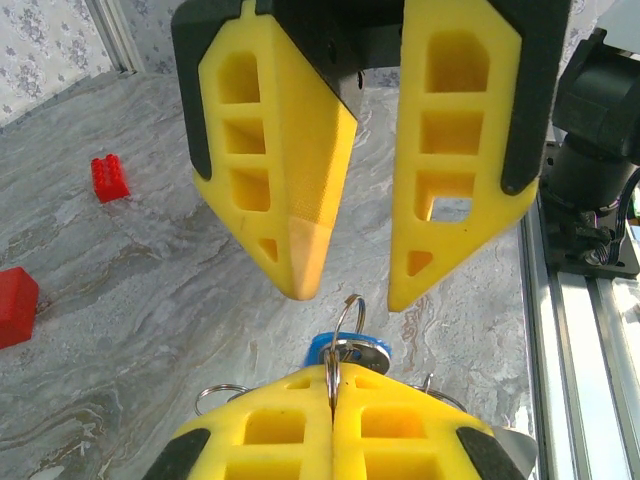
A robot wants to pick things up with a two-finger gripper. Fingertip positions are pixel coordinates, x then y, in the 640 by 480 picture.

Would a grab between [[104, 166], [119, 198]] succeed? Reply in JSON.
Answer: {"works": true}

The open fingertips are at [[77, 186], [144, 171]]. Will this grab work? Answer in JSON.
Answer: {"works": true}

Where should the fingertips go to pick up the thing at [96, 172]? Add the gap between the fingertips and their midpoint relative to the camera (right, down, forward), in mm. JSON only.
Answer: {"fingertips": [[88, 188], [134, 174]], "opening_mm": 53, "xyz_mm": [-251, -70, 459]}

